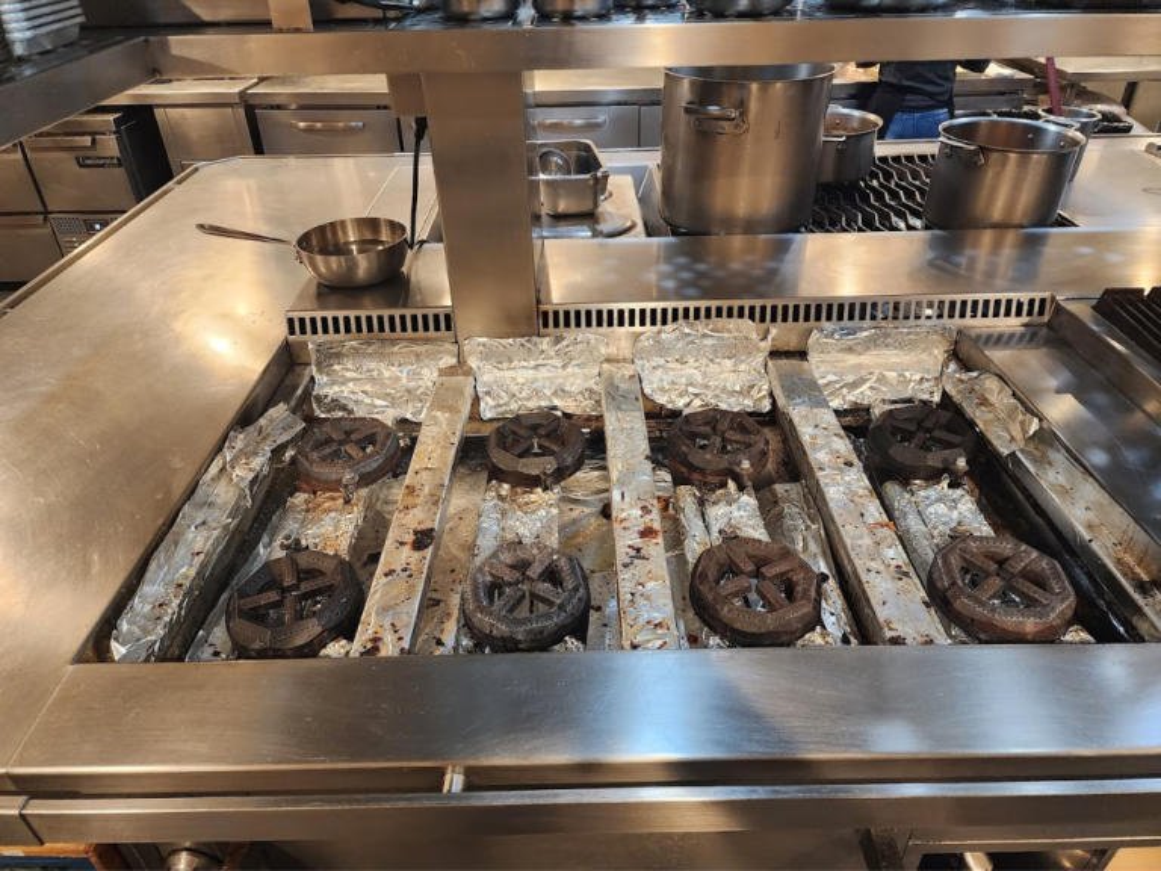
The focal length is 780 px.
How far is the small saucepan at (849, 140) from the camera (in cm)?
187.1
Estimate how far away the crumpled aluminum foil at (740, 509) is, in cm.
109.0
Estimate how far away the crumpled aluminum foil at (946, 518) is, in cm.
108.2
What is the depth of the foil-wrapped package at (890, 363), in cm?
132.6
